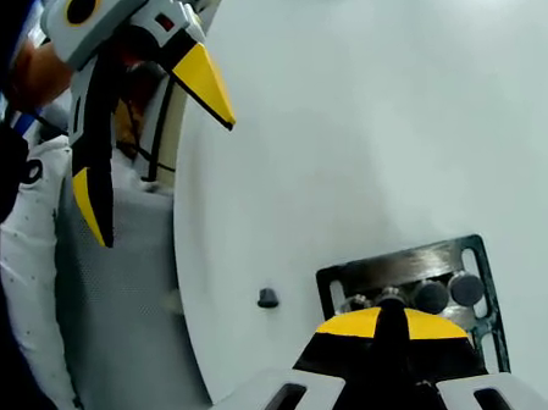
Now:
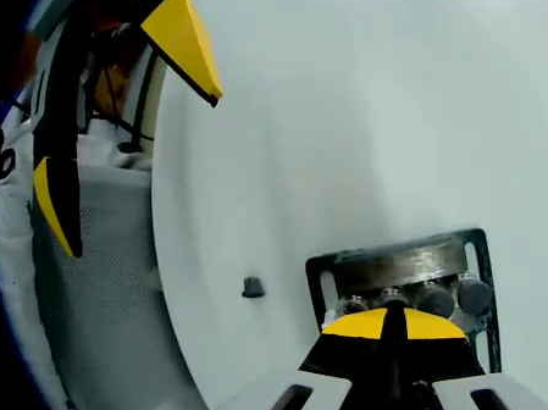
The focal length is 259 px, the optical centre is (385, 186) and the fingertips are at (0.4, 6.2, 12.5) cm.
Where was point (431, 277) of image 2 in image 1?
[428, 276]
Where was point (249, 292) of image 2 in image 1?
[265, 301]
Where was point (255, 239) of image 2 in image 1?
[269, 253]
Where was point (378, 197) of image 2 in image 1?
[381, 209]
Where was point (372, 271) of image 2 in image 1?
[373, 272]
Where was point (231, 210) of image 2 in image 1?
[246, 227]
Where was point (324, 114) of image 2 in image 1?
[327, 138]
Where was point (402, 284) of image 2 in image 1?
[401, 283]
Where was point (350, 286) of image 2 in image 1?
[355, 288]
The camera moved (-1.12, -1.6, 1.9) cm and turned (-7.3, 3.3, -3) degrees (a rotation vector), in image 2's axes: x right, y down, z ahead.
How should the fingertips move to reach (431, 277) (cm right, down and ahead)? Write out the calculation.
In image 1: (428, 276)
Lens distortion: small
With the camera's turn undone = (428, 276) rotated by (7.3, -3.3, 3) degrees = (408, 242)
Shift in y = 242 - 277 = -35 px
Pixels from centre = 242 - 186 = 56 px
Depth = (focal length * move down - pixels from centre * move ahead) / shift = (259 * (-1.6) - 56 * 1.9) / (-35) = (-414.4 - 106.4) / (-35) = -520.8 / (-35) = 14.9 cm
Right of the camera ~ 2.8 cm
Down from the camera ~ 5.5 cm
Offset = (right, down, depth) - fingertips = (2.8, 5.5, 14.9) - (0.4, 6.2, 12.5) = (2.4, -0.7, 2.4) cm
Between the fingers? no
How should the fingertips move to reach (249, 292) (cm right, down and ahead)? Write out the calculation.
In image 1: (265, 301)
Lens distortion: large, but it mostly cancels out here
With the camera's turn undone = (265, 301) rotated by (7.3, -3.3, 3) degrees = (247, 260)
Shift in y = 260 - 292 = -32 px
Pixels from centre = 260 - 186 = 74 px
Depth = (focal length * move down - pixels from centre * move ahead) / shift = (259 * (-1.6) - 74 * 1.9) / (-32) = (-414.4 - 140.6) / (-32) = -555 / (-32) = 17.3 cm
Right of the camera ~ -10.8 cm
Down from the camera ~ 8.4 cm
Offset = (right, down, depth) - fingertips = (-10.8, 8.4, 17.3) - (0.4, 6.2, 12.5) = (-11.2, 2.2, 4.8) cm
Between the fingers? no
